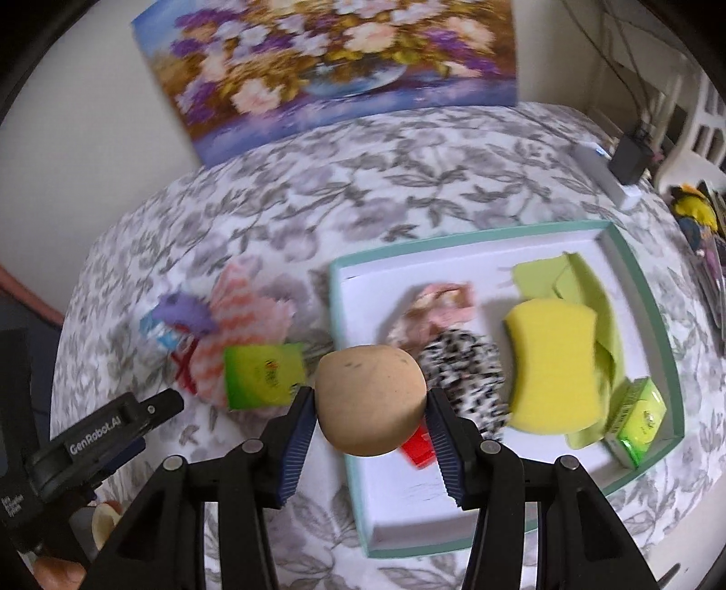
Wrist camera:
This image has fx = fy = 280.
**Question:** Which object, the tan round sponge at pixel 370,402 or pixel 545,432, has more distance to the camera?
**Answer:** Pixel 545,432

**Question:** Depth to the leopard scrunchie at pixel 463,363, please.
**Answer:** 155mm

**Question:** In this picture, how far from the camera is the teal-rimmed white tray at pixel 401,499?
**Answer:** 173mm

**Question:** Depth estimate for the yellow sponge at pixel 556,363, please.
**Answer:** 159mm

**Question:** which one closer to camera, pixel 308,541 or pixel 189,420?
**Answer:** Pixel 308,541

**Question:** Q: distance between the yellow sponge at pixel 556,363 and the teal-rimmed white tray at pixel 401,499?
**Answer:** 147mm

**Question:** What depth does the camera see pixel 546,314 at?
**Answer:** 172mm

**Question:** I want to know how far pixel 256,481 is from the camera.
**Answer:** 63mm

